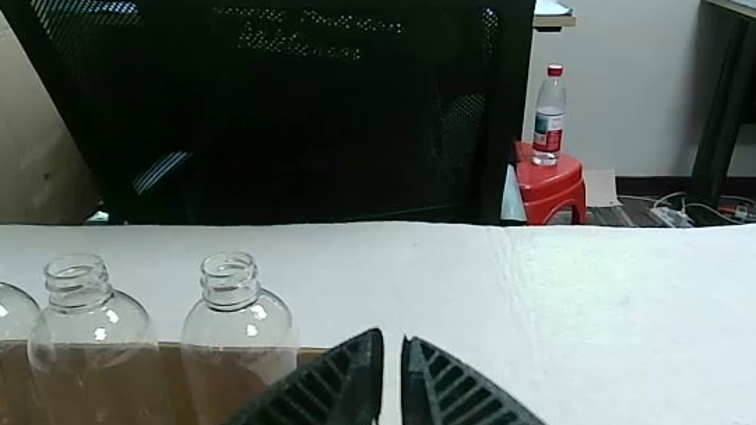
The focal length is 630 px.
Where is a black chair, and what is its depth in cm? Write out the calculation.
Position in the image: (281, 83)
Edges: (44, 84), (523, 97)
Apparent size = sqrt((523 - 44)**2 + (97 - 84)**2) = 479 px
Real size ~ 45.4 cm
Distance from the camera = focal length * real size / apparent size = 630 * 45.4 / 479 = 59.7 cm
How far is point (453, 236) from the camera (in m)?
0.47
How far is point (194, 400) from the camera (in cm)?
22.9
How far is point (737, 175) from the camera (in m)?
2.26
